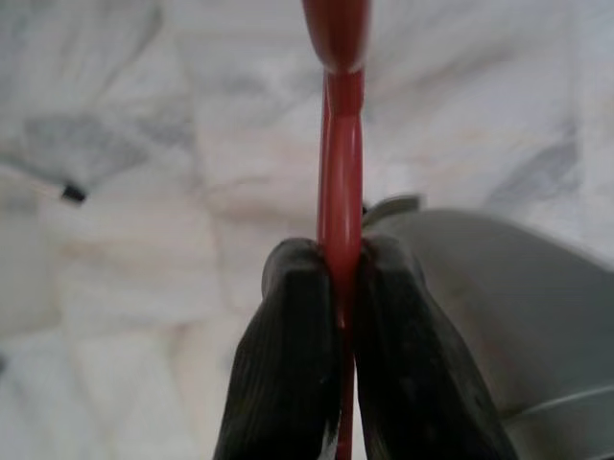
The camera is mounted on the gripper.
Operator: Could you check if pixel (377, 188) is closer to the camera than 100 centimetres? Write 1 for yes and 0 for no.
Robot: 1
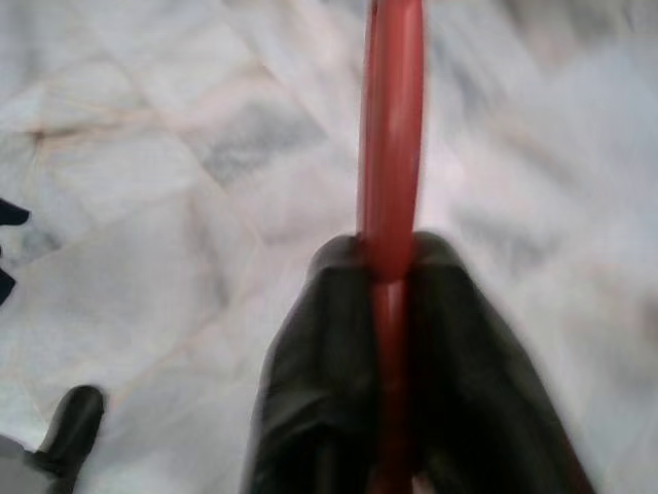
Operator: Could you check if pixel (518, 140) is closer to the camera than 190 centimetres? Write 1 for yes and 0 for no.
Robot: 1
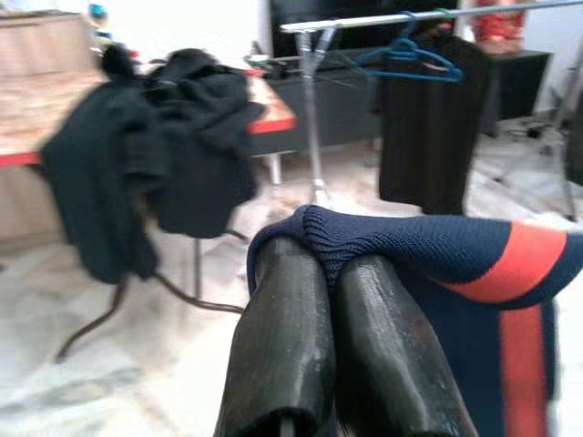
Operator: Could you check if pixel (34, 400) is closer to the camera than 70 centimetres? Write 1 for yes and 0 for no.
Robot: 0
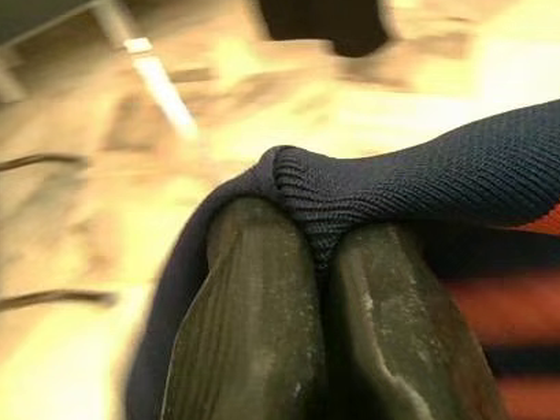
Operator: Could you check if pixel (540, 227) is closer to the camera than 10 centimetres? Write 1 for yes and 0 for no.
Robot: 1
